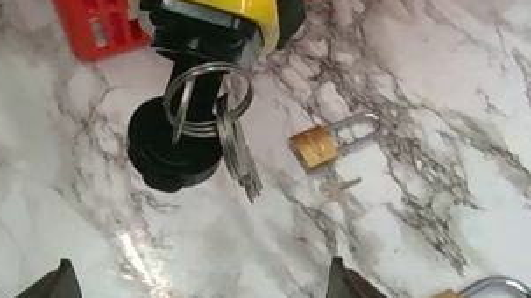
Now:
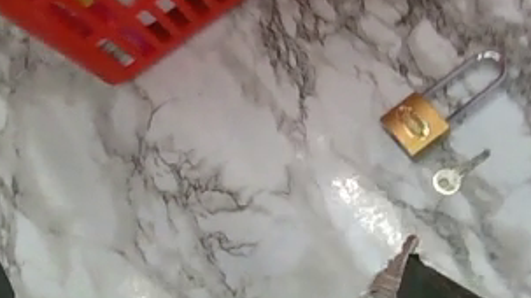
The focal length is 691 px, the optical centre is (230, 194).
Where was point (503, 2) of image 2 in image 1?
[385, 85]
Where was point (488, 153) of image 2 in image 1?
[360, 179]
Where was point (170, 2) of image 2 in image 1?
hidden
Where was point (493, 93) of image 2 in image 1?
[368, 141]
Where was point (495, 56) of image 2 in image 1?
[374, 117]
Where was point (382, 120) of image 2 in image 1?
[291, 139]
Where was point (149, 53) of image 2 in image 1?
[121, 43]
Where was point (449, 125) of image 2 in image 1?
[337, 154]
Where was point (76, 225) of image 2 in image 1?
[20, 161]
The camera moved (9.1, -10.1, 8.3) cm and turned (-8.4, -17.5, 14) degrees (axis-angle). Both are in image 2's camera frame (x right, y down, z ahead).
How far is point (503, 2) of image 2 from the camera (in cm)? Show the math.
Same point in image 1: (385, 85)
Lens distortion: small
With the camera's turn undone = (385, 85) rotated by (8.4, 17.5, -14) degrees = (589, -112)
Disparity in y = -112 − 2 = -114 px
Pixels from centre = -112 − 194 = -306 px
Depth = (focal length × move down − pixels from centre × move ahead) / disparity = (691 × (-10.1) − (-306) × 8.3) / (-114) = (-6979.1 − (-2539.8)) / (-114) = -4439.3 / (-114) = 38.9 cm
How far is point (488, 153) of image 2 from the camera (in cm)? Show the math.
Same point in image 1: (360, 179)
Lens distortion: small
With the camera's turn undone = (360, 179) rotated by (8.4, 17.5, -14) degrees = (580, 6)
Disparity in y = 6 − 153 = -147 px
Pixels from centre = 6 − 194 = -188 px
Depth = (focal length × move down − pixels from centre × move ahead) / disparity = (691 × (-10.1) − (-188) × 8.3) / (-147) = (-6979.1 − (-1560.4)) / (-147) = -5418.7 / (-147) = 36.9 cm
